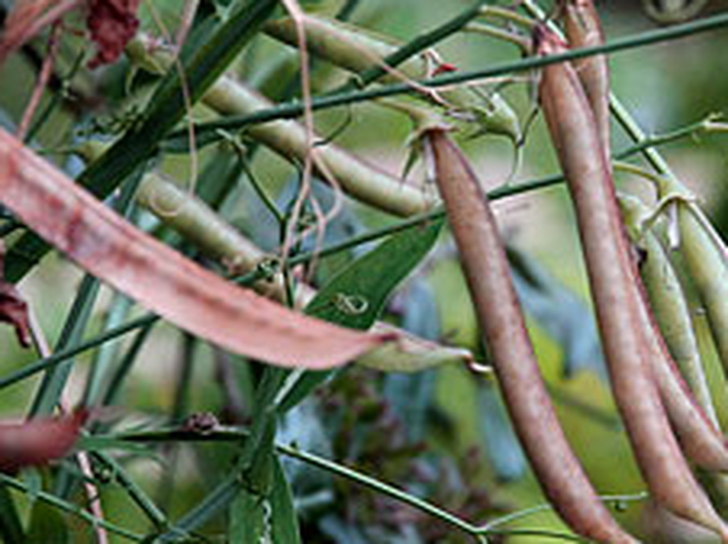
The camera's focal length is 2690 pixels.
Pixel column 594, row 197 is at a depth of 37.2 cm.
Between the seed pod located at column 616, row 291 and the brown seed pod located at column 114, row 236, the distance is 7.5 cm.
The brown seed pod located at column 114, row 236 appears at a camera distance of 33.6 cm.
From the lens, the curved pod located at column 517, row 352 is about 36.7 cm away.
